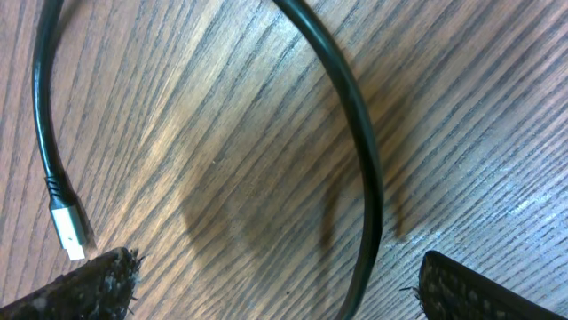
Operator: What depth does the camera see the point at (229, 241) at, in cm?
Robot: 12.9 cm.
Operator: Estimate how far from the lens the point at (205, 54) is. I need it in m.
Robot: 0.106 m.
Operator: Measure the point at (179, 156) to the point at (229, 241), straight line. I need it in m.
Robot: 0.044 m.
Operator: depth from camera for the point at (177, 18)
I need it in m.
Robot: 0.104 m.
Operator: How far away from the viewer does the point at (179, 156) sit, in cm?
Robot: 12.1 cm.
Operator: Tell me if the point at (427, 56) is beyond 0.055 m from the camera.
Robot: Yes.
